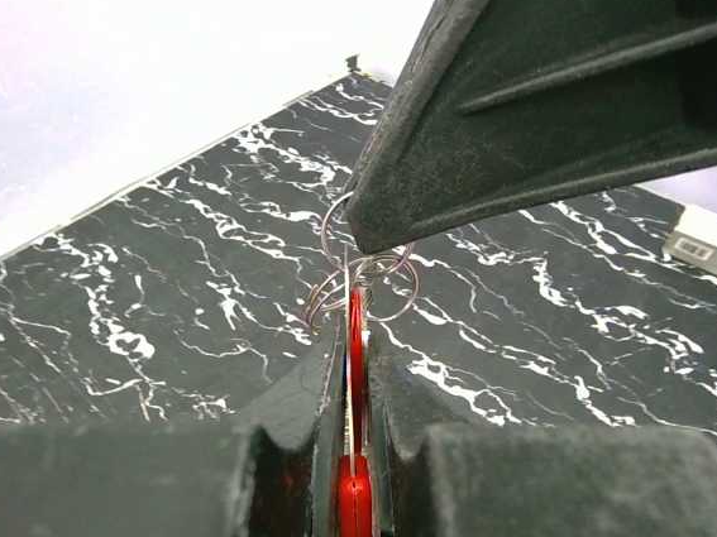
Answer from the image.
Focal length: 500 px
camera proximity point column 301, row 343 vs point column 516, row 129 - point column 516, row 129
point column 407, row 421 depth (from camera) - 0.08 m
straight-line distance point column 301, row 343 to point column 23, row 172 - 0.33 m
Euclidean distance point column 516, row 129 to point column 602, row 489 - 0.08 m
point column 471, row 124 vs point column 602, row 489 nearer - point column 602, row 489
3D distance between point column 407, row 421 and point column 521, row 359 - 0.38 m
